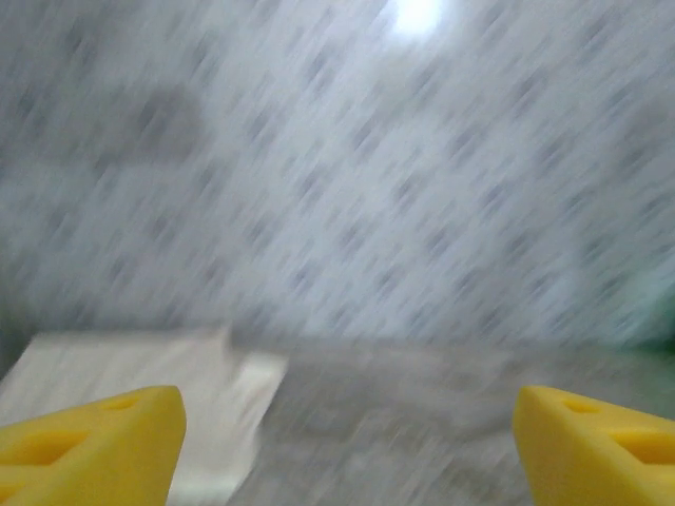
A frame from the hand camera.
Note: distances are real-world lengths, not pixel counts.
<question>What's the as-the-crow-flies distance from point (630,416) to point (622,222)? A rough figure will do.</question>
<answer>roughly 59 centimeters</answer>
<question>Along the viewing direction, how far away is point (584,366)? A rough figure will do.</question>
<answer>roughly 60 centimeters</answer>
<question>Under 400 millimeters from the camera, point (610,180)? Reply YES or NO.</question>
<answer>NO</answer>
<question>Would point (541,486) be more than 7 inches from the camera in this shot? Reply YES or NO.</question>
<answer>NO</answer>
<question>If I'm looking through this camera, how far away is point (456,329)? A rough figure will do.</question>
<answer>roughly 63 centimeters</answer>
